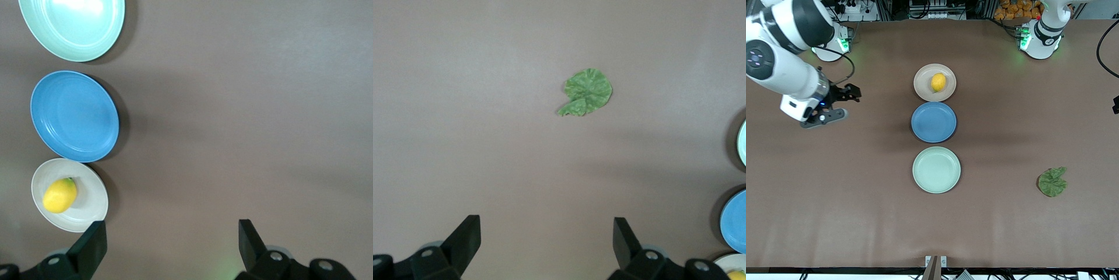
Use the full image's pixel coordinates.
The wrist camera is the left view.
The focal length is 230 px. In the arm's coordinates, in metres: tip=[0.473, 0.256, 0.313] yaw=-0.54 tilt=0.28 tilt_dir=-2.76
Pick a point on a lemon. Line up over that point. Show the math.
Lemon: at (60, 195)
Where the gripper would land: (207, 119)
Error right in the picture ≈ -0.318 m
Error up in the picture ≈ -0.164 m
Picture right, in the arm's axes = (cos(yaw), sin(yaw)) = (cos(-0.54), sin(-0.54)) = (0.858, -0.514)
Picture up, in the arm's axes = (-sin(yaw), cos(yaw)) = (0.514, 0.858)
Move = error right * picture right + error up * picture up = -0.318 * (0.858, -0.514) + (-0.164) * (0.514, 0.858) = (-0.357, 0.023) m
Goal = tip + move = (0.473, 0.256) + (-0.357, 0.023) = (0.116, 0.279) m
Distance to move = sqrt((-0.357)^2 + 0.023^2) = 0.358 m
Already lined up (within 0.02 m)? 0.358 >= 0.02, so no
